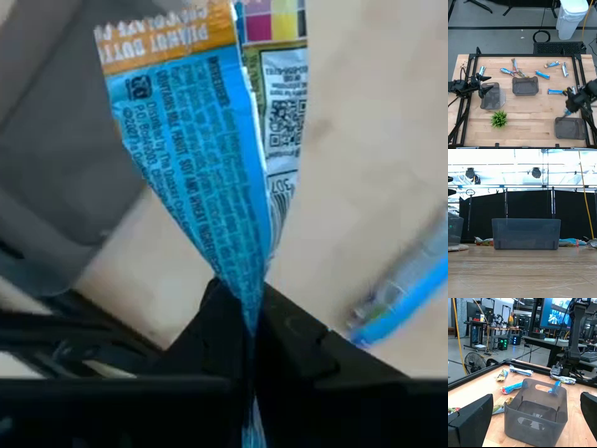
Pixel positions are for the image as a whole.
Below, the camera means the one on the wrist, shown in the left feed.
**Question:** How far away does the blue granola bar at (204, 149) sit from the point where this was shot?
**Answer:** I'd say 7.9 centimetres.

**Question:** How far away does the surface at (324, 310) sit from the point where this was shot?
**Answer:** I'd say 33.9 centimetres.

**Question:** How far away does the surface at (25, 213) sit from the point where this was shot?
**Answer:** I'd say 32.0 centimetres.

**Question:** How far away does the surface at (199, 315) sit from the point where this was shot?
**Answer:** I'd say 8.1 centimetres.

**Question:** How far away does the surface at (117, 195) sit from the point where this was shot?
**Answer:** I'd say 31.8 centimetres.

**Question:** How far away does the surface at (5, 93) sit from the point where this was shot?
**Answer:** I'd say 30.1 centimetres.

